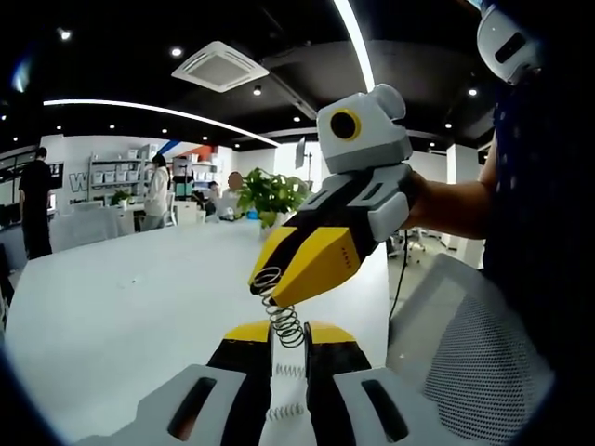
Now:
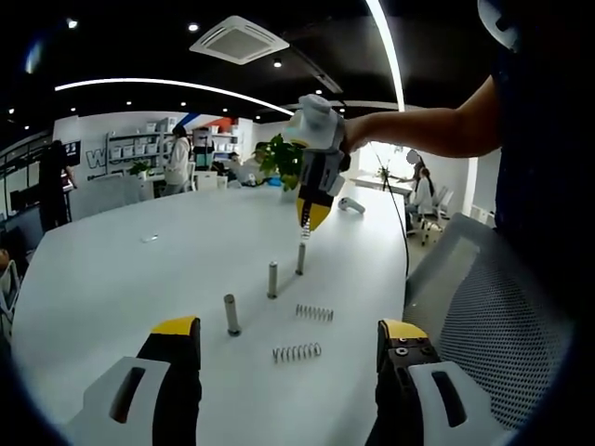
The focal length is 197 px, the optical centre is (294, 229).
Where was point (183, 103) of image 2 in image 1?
[164, 130]
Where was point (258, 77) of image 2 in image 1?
[238, 105]
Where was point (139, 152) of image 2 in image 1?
[121, 179]
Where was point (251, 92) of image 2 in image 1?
[230, 120]
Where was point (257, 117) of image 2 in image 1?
[237, 145]
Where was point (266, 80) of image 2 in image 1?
[245, 108]
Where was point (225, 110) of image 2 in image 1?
[205, 138]
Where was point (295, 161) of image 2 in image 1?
[272, 197]
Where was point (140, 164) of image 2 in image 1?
[121, 192]
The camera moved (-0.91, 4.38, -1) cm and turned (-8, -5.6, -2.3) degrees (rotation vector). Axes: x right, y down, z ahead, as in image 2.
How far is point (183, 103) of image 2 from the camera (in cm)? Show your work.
Same point in image 1: (164, 130)
Lens distortion: too large to triangulate
Estimated depth ≈ 411.3 cm
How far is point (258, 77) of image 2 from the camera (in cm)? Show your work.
Same point in image 1: (238, 105)
Lens distortion: too large to triangulate
Estimated depth ≈ 349.4 cm
